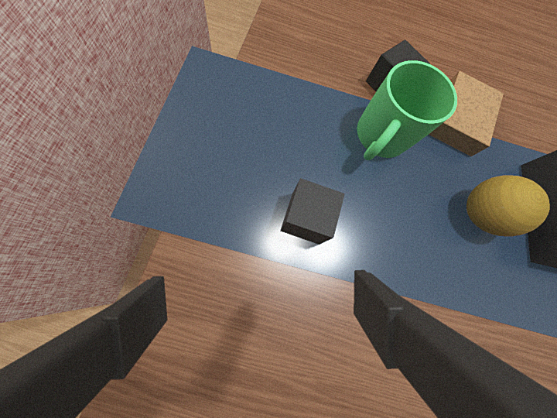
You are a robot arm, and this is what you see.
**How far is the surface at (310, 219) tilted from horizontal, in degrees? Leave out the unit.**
0

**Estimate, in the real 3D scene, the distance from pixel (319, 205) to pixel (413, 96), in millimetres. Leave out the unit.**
188

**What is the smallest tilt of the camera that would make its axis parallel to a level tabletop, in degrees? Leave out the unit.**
73

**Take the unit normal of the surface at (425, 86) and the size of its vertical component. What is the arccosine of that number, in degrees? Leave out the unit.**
90

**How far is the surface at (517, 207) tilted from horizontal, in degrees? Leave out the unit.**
37

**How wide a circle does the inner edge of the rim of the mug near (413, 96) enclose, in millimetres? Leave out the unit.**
69

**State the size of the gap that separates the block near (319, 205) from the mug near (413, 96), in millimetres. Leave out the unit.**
55

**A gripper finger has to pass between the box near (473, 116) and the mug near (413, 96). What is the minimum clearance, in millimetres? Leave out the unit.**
24

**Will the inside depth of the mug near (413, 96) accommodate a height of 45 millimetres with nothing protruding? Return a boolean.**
True

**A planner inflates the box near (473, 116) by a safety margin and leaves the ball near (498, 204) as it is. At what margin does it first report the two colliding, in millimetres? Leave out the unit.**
45

